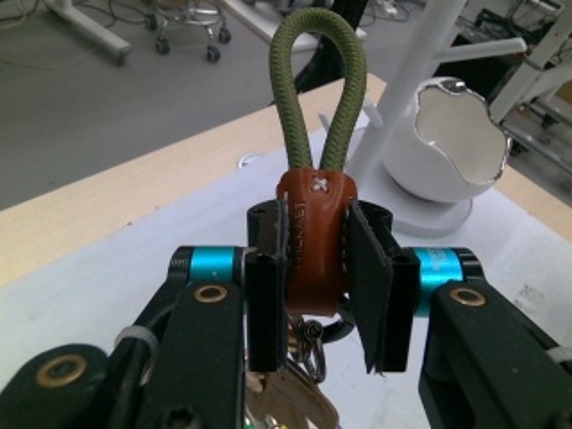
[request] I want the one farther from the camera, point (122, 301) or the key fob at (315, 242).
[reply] point (122, 301)
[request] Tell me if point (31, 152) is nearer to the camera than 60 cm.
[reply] no
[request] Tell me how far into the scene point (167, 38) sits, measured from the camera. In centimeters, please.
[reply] roughly 174.0 cm
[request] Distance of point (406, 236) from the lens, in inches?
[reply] roughly 15.8 in
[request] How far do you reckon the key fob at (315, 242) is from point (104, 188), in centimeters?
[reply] roughly 32.0 cm
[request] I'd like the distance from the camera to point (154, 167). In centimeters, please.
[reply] roughly 39.6 cm
